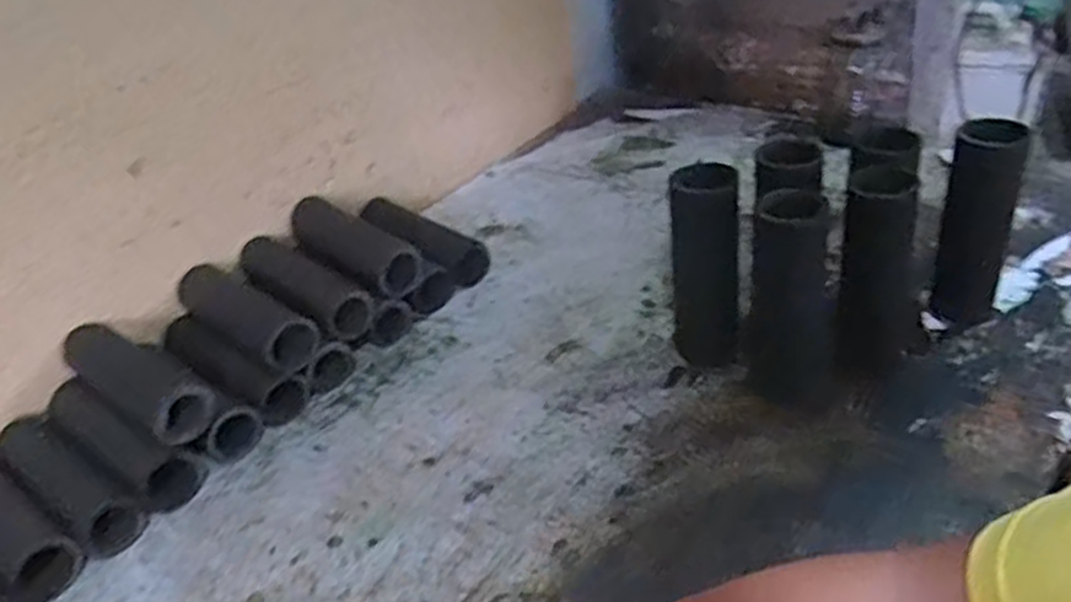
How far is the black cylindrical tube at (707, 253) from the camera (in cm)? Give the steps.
Edge pixels: (702, 162), (707, 367)
Physical span ≈ 18.2 cm
Span in pixels = sqrt((707 - 702)^2 + (367 - 162)^2) = 205 px
Focal length ≈ 830 px
Depth = focal length * physical span / span in pixels = 830 * 18.2 / 205 = 73.7 cm
